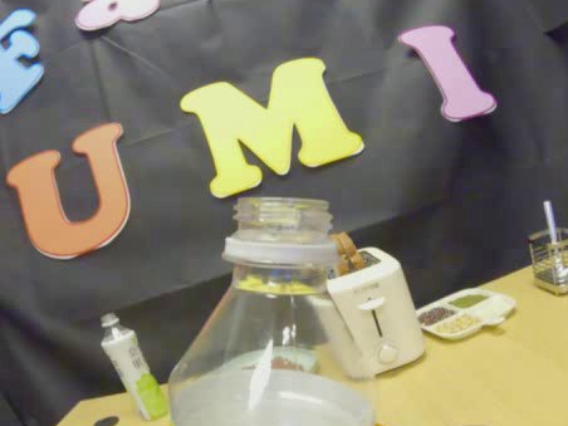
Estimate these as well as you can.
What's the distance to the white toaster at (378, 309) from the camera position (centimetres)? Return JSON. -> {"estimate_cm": 52.4}
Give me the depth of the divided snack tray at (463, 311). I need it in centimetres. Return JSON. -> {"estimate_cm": 64.9}
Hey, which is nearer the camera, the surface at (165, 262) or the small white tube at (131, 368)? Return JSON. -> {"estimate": "small white tube at (131, 368)"}
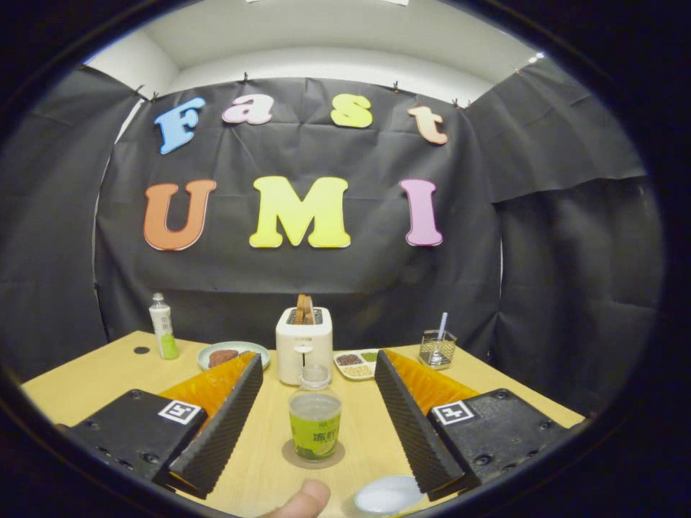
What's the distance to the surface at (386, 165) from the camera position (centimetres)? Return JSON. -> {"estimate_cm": 85.3}
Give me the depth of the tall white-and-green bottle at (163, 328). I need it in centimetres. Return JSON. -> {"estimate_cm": 44.2}
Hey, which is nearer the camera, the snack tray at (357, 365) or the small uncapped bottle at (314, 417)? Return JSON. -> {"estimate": "small uncapped bottle"}
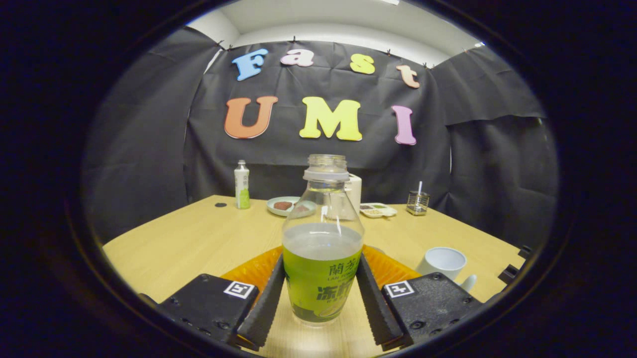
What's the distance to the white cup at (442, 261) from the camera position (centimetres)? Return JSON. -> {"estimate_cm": 15.8}
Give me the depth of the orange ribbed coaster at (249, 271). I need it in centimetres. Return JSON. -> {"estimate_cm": 8.9}
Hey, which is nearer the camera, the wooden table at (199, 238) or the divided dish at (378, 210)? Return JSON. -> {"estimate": "wooden table"}
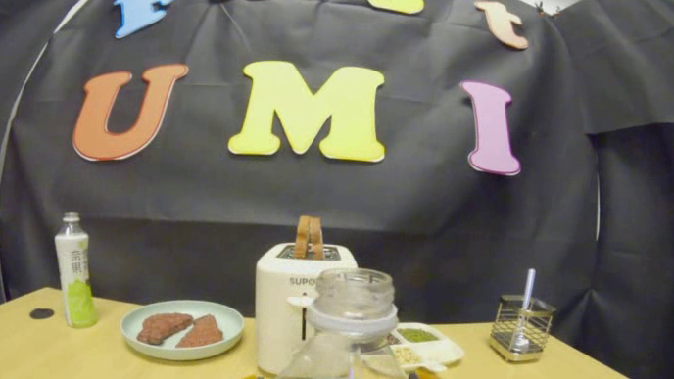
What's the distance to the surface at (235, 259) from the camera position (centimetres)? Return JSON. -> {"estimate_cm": 60.7}
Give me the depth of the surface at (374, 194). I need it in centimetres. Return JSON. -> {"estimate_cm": 67.3}
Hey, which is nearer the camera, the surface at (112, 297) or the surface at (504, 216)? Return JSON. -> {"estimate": "surface at (112, 297)"}
